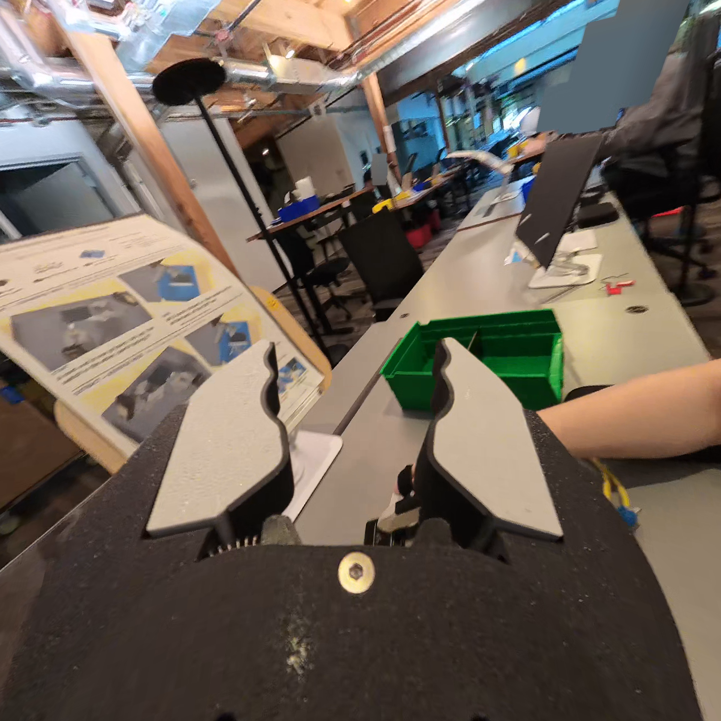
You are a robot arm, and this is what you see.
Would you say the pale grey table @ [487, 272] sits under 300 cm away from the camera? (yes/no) yes
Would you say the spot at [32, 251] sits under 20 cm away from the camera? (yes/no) no
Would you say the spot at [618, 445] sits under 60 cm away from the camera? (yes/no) yes
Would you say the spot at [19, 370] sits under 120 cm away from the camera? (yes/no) no
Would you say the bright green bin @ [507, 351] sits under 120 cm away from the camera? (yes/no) yes
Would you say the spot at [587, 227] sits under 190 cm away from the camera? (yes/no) yes
